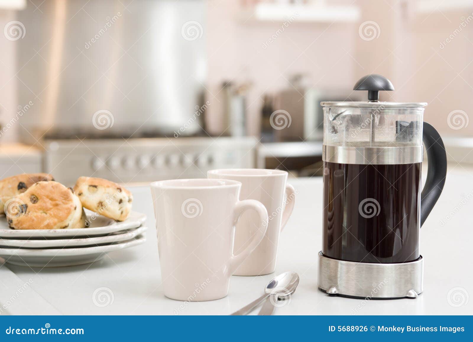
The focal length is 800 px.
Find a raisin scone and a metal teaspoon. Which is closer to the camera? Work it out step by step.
Raisin scone: at (46, 208), depth: about 90.6 cm
Metal teaspoon: at (271, 285), depth: about 81.1 cm
Comparison: 81.1 < 90.6
Closer to the camera: metal teaspoon
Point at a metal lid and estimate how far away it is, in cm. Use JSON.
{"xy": [374, 94], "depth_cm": 79.8}
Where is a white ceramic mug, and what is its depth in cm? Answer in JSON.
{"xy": [201, 235], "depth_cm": 78.4}
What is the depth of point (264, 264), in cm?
88.5
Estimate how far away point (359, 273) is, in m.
0.80
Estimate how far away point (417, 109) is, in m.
0.80
